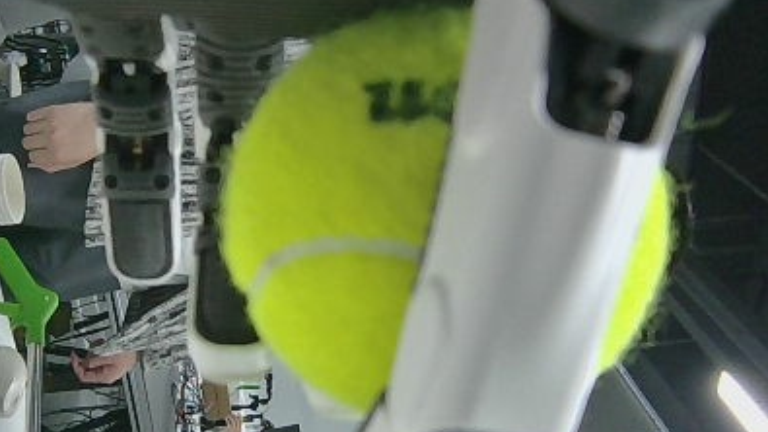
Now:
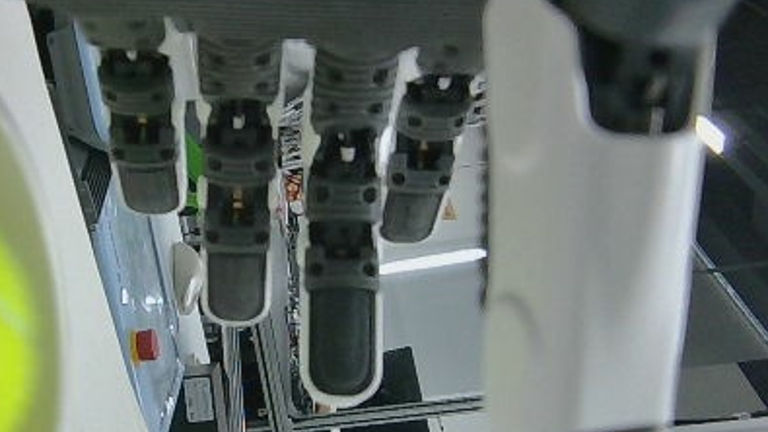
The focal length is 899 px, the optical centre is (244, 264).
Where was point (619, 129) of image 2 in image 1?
on the gripper
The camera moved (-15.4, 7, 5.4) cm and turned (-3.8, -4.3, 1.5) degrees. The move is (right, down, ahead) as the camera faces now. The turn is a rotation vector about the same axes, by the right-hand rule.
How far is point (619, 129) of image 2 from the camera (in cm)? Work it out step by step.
In image 1: it moves with the camera, so can't triangulate
Depth by eye: about 7.4 cm
